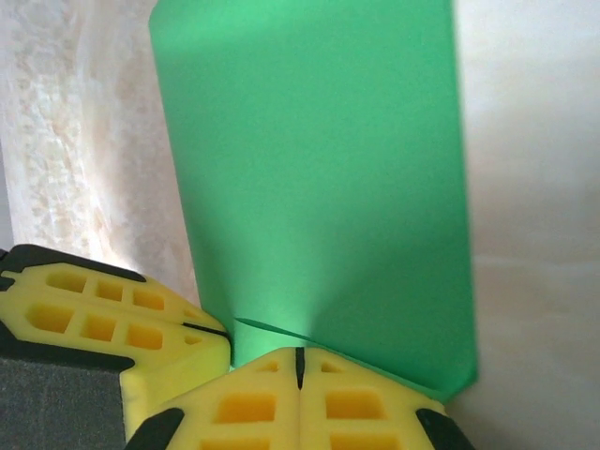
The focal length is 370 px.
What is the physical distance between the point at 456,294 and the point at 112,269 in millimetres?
110

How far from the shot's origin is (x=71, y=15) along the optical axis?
19.6cm

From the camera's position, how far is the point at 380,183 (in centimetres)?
7.4

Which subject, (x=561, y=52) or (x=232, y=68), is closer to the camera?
(x=561, y=52)

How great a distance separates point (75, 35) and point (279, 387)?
217 millimetres

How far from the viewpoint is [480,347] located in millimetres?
64

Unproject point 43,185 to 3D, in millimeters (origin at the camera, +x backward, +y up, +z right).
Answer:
(-307, 37, -216)

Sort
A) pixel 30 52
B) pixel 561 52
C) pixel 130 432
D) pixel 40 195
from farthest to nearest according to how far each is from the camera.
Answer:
pixel 40 195 > pixel 30 52 > pixel 130 432 > pixel 561 52

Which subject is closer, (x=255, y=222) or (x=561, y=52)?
(x=561, y=52)

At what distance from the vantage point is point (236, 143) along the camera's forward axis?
106mm

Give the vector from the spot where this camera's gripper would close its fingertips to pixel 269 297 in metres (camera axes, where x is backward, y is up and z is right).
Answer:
(-0.011, 0.016, -0.009)

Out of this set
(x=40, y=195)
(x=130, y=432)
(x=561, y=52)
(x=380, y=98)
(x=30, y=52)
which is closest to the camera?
(x=561, y=52)

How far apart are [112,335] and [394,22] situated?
0.340 feet

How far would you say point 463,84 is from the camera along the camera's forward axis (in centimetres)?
6.0

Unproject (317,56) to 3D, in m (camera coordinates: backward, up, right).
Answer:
(-0.080, 0.038, 0.004)

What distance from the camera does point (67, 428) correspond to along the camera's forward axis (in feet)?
0.286

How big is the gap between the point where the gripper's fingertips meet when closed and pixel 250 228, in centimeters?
4.1

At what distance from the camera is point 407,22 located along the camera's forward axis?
0.212ft

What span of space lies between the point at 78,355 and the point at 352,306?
6.5 centimetres

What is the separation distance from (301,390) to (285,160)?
0.173 ft

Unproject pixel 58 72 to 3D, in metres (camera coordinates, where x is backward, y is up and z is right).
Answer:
(-0.229, 0.098, -0.152)

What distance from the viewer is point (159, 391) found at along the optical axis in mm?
95

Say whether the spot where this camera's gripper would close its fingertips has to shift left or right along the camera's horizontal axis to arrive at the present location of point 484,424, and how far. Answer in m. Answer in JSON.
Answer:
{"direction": "right", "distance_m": 0.033}

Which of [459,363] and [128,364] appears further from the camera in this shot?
[128,364]

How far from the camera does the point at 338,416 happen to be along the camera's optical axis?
0.238 ft

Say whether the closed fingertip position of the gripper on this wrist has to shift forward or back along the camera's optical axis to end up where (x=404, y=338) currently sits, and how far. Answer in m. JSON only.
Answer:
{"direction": "back", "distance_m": 0.018}
